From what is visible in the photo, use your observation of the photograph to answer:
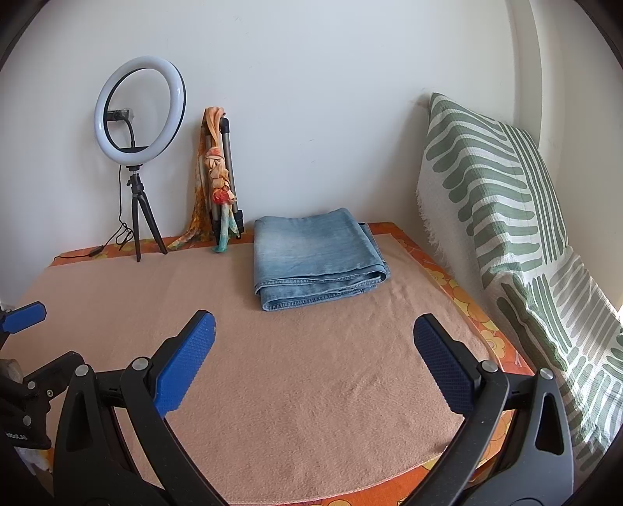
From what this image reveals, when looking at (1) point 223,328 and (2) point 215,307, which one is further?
(2) point 215,307

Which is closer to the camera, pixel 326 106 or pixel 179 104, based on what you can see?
pixel 179 104

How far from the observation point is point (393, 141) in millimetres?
591

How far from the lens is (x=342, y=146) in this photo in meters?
0.575

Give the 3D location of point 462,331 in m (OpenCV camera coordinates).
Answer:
(0.253, 0.143, 0.334)

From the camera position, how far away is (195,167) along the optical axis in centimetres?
52.0

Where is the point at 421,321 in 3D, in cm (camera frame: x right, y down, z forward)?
(5.0, 3.5, 10.1)

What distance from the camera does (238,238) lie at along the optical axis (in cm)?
58.7

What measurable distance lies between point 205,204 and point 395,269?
18.20 inches

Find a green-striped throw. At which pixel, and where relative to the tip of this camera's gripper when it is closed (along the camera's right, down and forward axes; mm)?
(514,218), offset (503, -107, 314)

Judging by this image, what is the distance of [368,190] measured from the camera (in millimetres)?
651

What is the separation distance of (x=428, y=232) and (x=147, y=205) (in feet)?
2.270

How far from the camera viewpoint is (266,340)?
32.5cm

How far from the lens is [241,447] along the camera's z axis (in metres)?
0.183

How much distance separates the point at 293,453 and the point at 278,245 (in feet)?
1.255

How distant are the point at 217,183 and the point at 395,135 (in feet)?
1.559

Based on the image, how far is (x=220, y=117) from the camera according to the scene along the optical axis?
415mm

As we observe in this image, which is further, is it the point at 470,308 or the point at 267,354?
the point at 470,308
